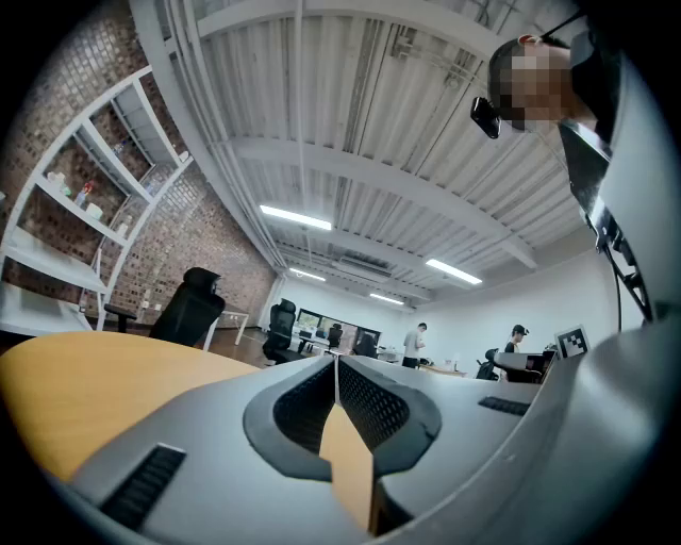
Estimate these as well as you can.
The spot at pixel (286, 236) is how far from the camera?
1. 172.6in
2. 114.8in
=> 1
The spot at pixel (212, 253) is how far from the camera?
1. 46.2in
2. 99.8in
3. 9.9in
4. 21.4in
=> 2
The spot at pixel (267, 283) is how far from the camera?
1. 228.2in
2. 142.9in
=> 1
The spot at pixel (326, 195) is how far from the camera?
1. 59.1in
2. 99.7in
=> 2
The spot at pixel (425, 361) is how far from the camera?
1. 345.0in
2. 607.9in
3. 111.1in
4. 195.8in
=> 3
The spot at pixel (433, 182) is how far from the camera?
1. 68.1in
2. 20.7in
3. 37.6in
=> 1
